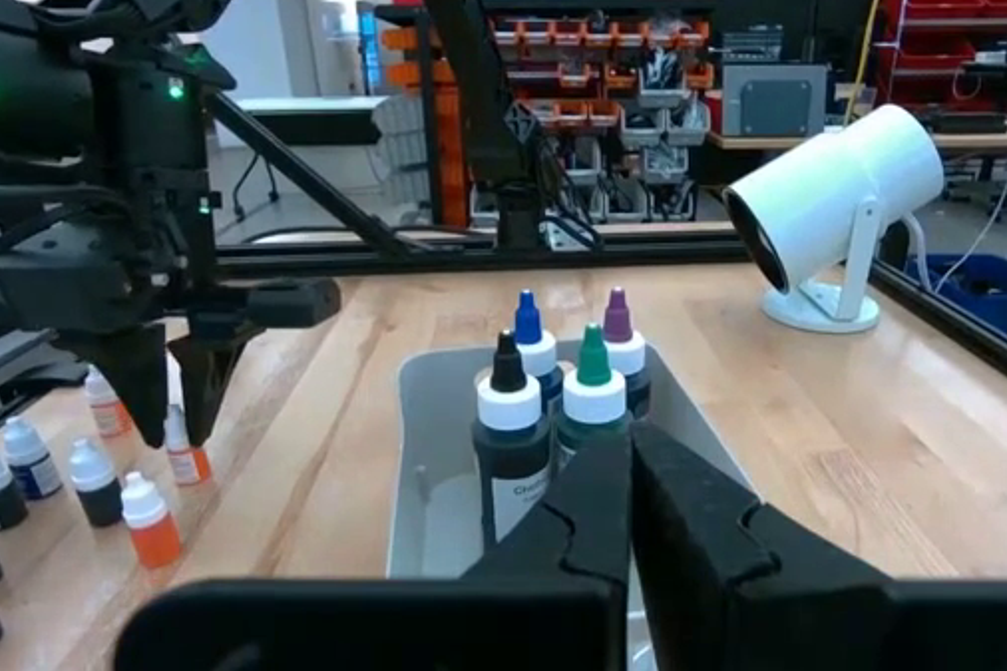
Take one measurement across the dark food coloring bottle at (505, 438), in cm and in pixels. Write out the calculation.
Physical size: about 3.2 cm
Endpoints: (473, 442), (549, 434)
Apparent size = sqrt((549 - 473)^2 + (442 - 434)^2) = 76 px
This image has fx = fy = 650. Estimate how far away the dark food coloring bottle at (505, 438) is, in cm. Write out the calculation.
Depth = focal length * physical size / apparent size = 650 * 3.2 / 76 = 27.4 cm
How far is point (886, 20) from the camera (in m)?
3.942
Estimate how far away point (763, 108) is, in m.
2.173
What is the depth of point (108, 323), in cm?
28.1
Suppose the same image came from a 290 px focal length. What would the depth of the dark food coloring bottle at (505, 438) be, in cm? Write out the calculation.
Depth = focal length * physical size / apparent size = 290 * 3.2 / 76 = 12.2 cm
